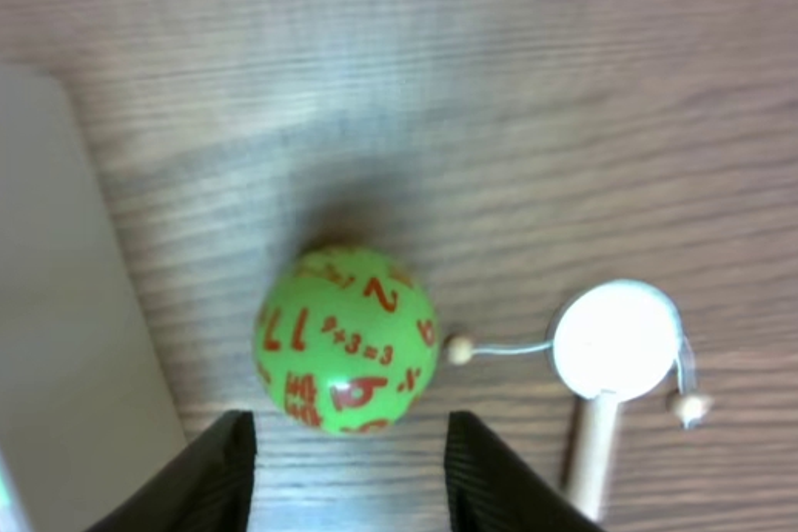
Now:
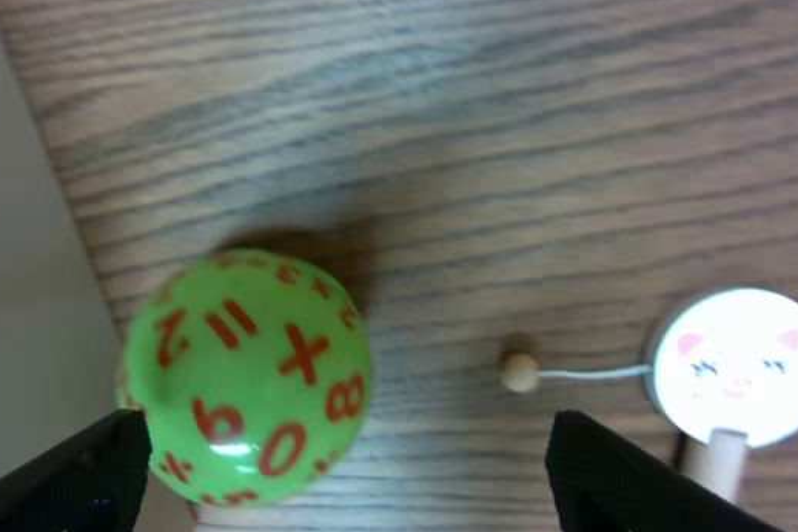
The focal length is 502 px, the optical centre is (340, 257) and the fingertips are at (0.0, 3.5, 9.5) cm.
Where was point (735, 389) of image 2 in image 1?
[610, 360]
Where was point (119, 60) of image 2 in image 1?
[157, 109]
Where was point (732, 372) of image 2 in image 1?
[607, 348]
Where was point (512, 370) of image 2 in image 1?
[453, 349]
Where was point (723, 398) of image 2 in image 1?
[602, 365]
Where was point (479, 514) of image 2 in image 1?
[431, 467]
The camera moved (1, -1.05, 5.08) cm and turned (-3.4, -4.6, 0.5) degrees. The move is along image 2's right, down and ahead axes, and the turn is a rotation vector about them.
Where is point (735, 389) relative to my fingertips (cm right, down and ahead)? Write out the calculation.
In image 1: (610, 360)
Lens distortion: small
Without the rotation = (610, 360) rotated by (3.4, 4.6, -0.5) degrees = (662, 331)
Parallax in x = 662 − 735 = -73 px
Pixels from centre = 662 − 340 = 322 px
Depth = (focal length × move right − pixels from centre × move ahead) ÷ parallax = (502 × 1 − 322 × 5.08) ÷ (-73) = (502 − 1635.76) ÷ (-73) = -1133.76 ÷ (-73) = 15.5 cm
Right of the camera ≈ 12.4 cm
Down from the camera ≈ 4.2 cm
Offset = (right, down, depth) − fingertips = (12.4, 4.2, 15.5) − (0.0, 3.5, 9.5) = (12.4, 0.7, 6.0) cm
Between the fingers? no
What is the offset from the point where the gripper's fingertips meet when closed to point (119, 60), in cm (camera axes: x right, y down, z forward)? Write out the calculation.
In image 1: (157, 109)
Lens distortion: small
Without the rotation = (157, 109) rotated by (3.4, 4.6, -0.5) degrees = (197, 82)
Parallax in x = 197 − 119 = 78 px
Pixels from centre = 197 − 340 = -143 px
Depth = (focal length × move right − pixels from centre × move ahead) ÷ parallax = (502 × 1 − (-143) × 5.08) ÷ 78 = (502 − (-726.44)) ÷ 78 = 1228.44 ÷ 78 = 15.7 cm
Right of the camera = (x − centre x) × depth ÷ focal length = (119 − 340) × 15.7 ÷ 502 = -6.9 cm
Down from the camera = (y − centre y) × depth ÷ focal length = (60 − 257) × 15.7 ÷ 502 = -6.2 cm
Offset = (right, down, depth) − fingertips = (-6.9, -6.2, 15.7) − (0.0, 3.5, 9.5) = (-6.9, -9.7, 6.2) cm
Between the fingers? no
